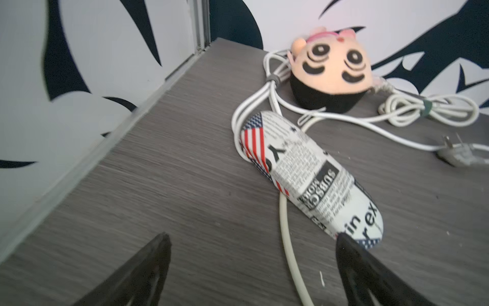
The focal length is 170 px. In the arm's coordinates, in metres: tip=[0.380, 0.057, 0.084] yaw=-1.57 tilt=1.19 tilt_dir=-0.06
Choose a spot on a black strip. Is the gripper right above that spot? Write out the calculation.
Black strip: at (63, 80)
Where the gripper would land: (237, 265)
Error right in the picture ≈ -0.204 m
Error up in the picture ≈ 0.151 m
Picture right, in the arm's axes = (cos(yaw), sin(yaw)) = (cos(-1.57), sin(-1.57)) = (0.001, -1.000)
Picture up, in the arm's axes = (-sin(yaw), cos(yaw)) = (1.000, 0.001)
Move = error right × picture right + error up × picture up = -0.204 × (0.001, -1.000) + 0.151 × (1.000, 0.001) = (0.151, 0.204) m
Target = tip + move = (0.380, 0.057) + (0.151, 0.204) = (0.531, 0.261) m
Length of the move = √(0.151² + 0.204²) = 0.254 m
Lined up (within 0.02 m)? 0.254 ≥ 0.02, so no
